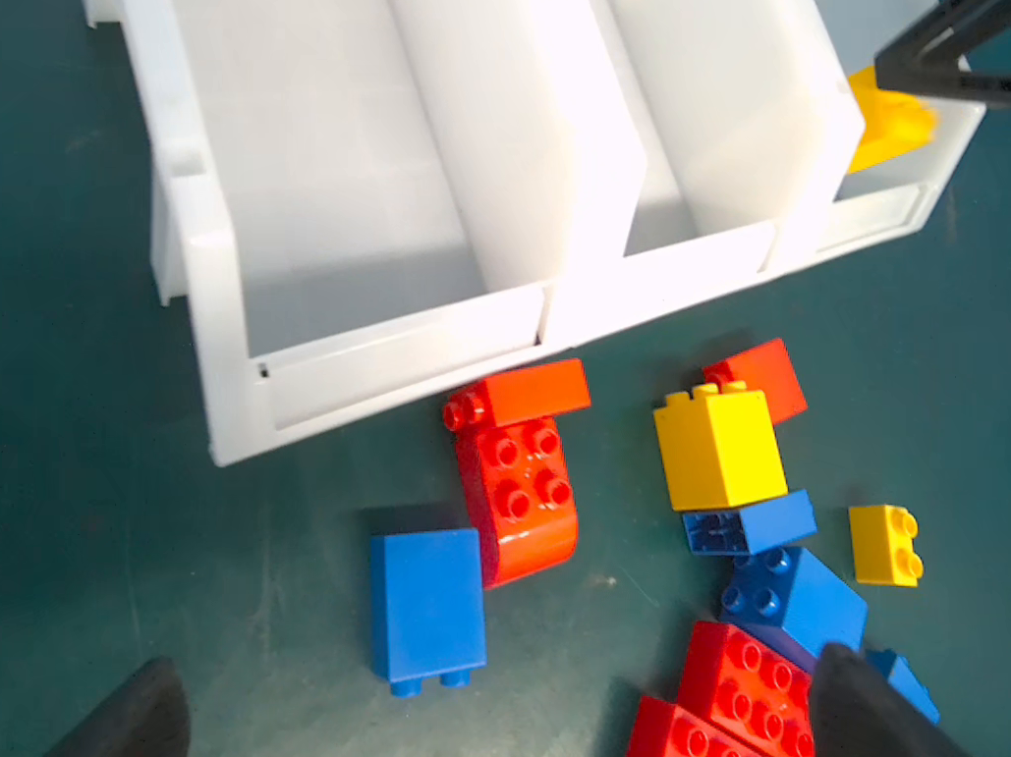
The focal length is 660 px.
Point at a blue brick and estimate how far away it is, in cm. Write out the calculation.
Position in the image: (429, 594)
Endpoints: (373, 616), (483, 610)
Size in the image = √((483 − 373)² + (616 − 610)²) = 110 px
Actual size ≈ 3.4 cm
Distance from the camera = focal length × actual size / size in the image = 660 × 3.4 / 110 = 20.4 cm
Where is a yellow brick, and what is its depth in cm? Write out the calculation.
Position in the image: (724, 471)
Endpoints: (663, 456), (774, 434)
Size in the image = √((774 − 663)² + (456 − 434)²) = 113 px
Actual size ≈ 4.3 cm
Distance from the camera = focal length × actual size / size in the image = 660 × 4.3 / 113 = 25.1 cm
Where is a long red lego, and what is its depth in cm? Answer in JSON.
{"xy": [744, 688], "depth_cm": 23.8}
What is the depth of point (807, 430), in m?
0.313
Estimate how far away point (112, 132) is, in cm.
20.6
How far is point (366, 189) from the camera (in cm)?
23.8
